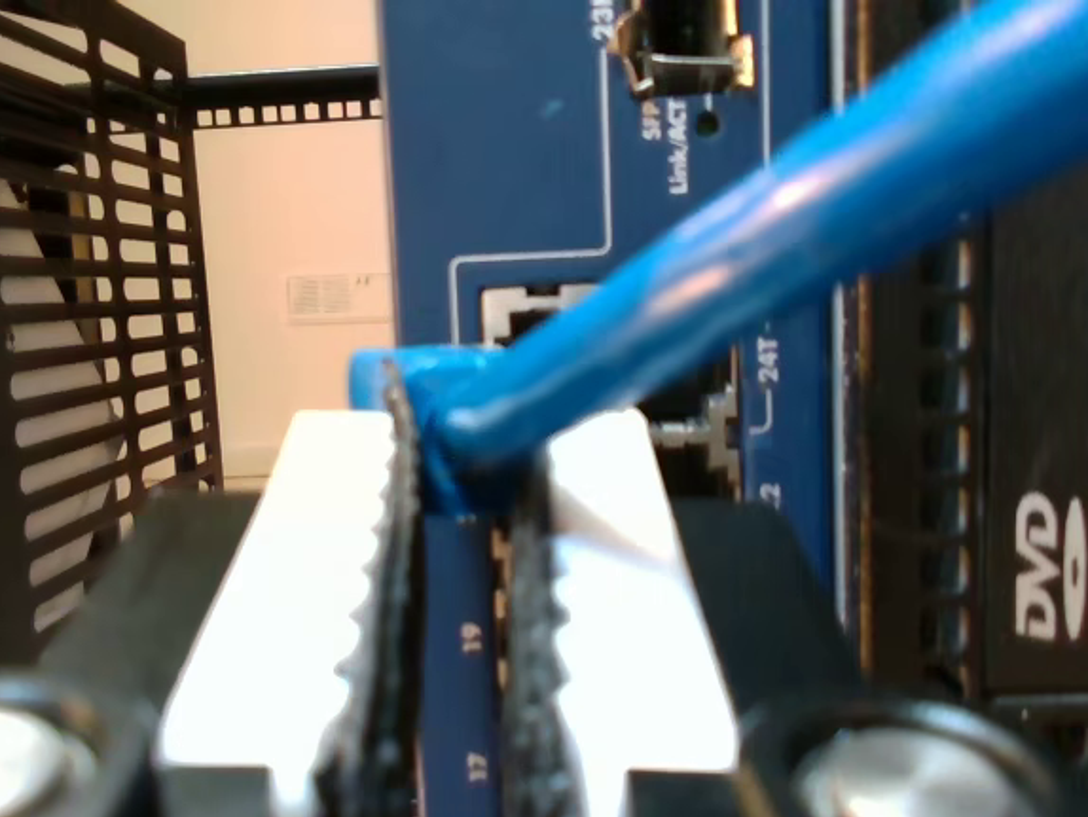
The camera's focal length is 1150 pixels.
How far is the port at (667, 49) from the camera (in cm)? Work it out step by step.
True size ≈ 1.4 cm
Edge pixels: (613, 49), (753, 49)
Size in the image = 753 - 613 = 140 px
Distance from the camera = focal length * true size / size in the image = 1150 * 1.4 / 140 = 11.5 cm
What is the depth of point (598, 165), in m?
0.117
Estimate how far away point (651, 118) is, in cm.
11.6
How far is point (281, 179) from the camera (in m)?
2.290
